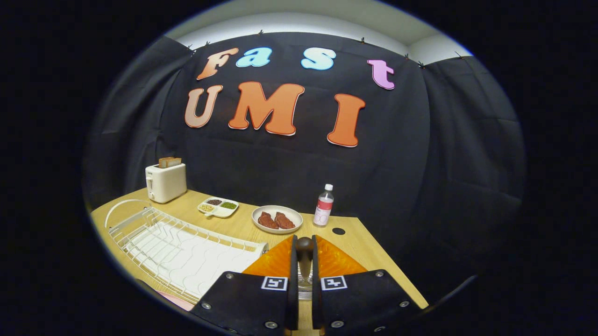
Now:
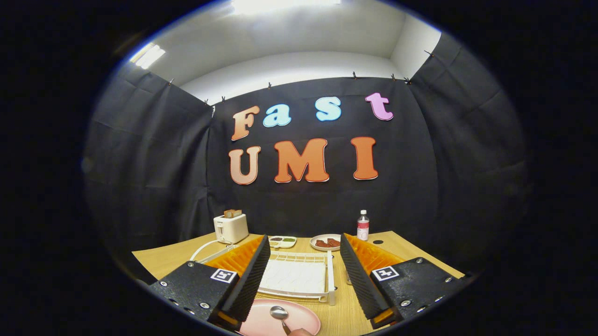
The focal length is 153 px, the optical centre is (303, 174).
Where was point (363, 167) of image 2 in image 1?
[341, 129]
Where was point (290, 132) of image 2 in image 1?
[263, 74]
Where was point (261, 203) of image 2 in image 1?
[210, 153]
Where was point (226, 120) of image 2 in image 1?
[200, 61]
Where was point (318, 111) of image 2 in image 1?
[305, 58]
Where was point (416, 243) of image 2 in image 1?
[380, 236]
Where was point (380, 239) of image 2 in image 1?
[341, 227]
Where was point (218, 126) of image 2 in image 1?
[190, 68]
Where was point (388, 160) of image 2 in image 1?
[375, 130]
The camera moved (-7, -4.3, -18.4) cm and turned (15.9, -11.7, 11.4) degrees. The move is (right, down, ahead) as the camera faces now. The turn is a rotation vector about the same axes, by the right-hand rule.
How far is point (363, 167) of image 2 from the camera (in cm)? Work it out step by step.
In image 1: (341, 129)
Lens distortion: too large to triangulate
Depth ≈ 82.9 cm
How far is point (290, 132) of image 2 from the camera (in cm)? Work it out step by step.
In image 1: (263, 74)
Lens distortion: too large to triangulate
Depth ≈ 94.7 cm
